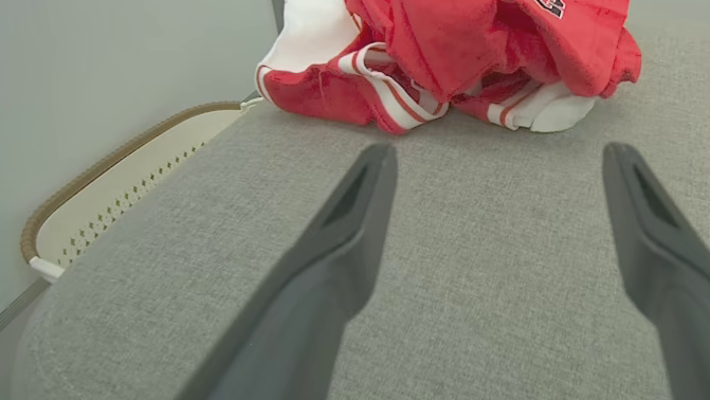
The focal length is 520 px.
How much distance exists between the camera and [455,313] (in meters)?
0.23

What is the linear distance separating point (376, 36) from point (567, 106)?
127 millimetres

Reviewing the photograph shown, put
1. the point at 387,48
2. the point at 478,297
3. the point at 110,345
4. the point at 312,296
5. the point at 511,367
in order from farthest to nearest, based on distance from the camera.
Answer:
the point at 387,48 > the point at 110,345 > the point at 478,297 > the point at 511,367 > the point at 312,296

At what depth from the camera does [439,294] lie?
234 millimetres

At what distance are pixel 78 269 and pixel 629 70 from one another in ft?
1.01

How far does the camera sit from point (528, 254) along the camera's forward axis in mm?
239

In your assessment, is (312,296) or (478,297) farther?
(478,297)

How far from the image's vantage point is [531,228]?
9.78 inches

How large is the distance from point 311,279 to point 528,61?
0.21m

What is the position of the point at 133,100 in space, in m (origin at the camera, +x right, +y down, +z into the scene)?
(-0.257, -0.121, 0.676)

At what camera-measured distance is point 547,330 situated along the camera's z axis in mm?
214

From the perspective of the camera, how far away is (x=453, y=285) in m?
0.24

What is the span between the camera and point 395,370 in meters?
0.22

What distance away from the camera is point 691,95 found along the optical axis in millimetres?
308

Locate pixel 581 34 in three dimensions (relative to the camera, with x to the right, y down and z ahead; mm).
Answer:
(120, -89, 254)

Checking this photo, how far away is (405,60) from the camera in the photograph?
0.909 feet

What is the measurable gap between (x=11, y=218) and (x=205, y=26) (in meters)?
0.33

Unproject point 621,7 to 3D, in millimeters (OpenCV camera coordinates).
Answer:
(167, -122, 291)

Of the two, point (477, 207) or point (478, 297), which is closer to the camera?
point (478, 297)

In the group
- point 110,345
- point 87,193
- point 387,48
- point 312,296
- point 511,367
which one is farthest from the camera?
point 87,193

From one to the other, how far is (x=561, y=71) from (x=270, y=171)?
17.0 centimetres

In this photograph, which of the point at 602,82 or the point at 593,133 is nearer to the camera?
the point at 602,82

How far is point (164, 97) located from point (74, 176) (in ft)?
0.47
